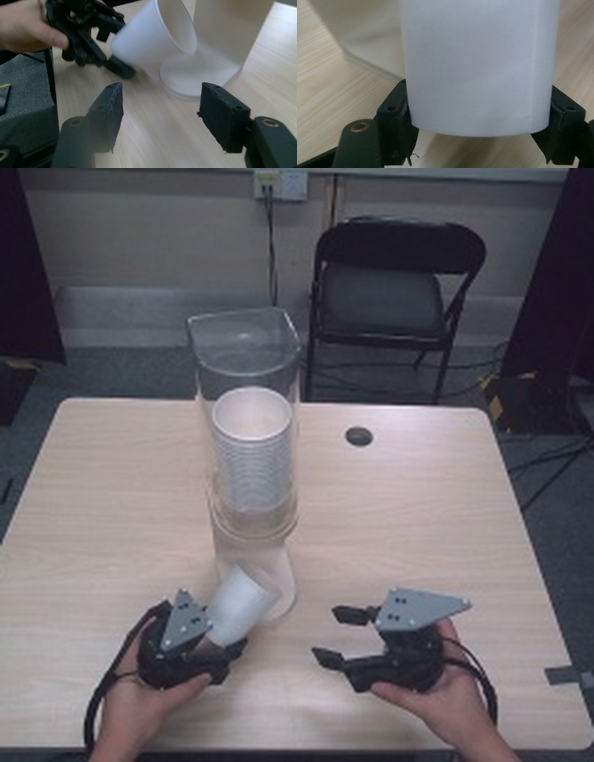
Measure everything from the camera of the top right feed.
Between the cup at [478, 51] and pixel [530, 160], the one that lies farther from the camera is pixel [530, 160].
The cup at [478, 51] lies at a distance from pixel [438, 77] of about 15 mm.
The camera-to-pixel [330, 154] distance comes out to 64 mm.
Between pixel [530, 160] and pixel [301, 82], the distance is 189 mm.
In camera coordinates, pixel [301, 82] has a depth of 169 mm.
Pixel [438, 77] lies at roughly 61 mm from the camera.
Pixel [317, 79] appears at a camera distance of 170 mm.
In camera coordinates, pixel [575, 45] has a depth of 167 mm.
